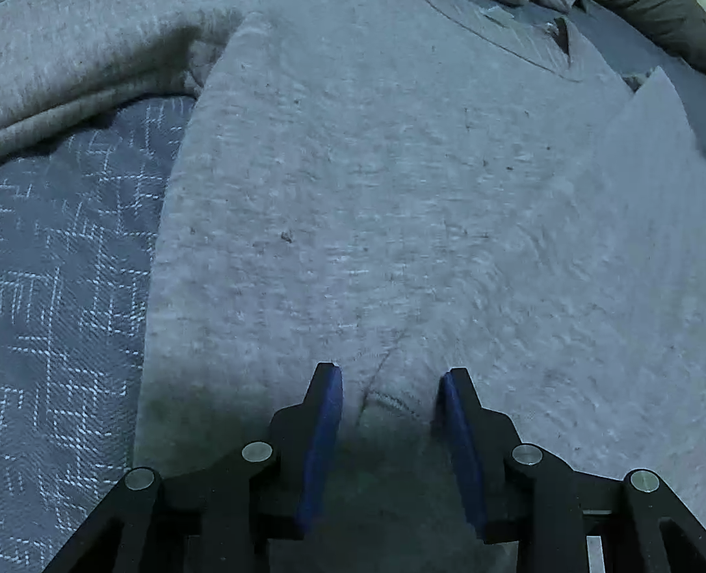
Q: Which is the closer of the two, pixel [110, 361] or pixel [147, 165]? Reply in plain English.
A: Pretty sure it's pixel [110, 361].
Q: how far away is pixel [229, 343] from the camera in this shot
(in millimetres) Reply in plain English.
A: Depth: 98 millimeters.
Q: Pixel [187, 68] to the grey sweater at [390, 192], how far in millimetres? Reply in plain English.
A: It's about 94 millimeters.
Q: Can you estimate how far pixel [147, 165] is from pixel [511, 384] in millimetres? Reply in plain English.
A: My estimate is 139 millimeters.
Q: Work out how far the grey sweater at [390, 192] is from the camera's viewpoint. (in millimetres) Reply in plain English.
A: It's about 137 millimeters away.
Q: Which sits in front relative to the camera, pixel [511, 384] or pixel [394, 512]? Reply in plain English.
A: pixel [394, 512]
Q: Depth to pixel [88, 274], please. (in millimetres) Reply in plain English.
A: Estimated at 100 millimeters.
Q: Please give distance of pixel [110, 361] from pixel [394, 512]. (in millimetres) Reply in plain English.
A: Roughly 85 millimeters in a straight line.
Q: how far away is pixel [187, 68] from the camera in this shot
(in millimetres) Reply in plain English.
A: It's 129 millimeters away.
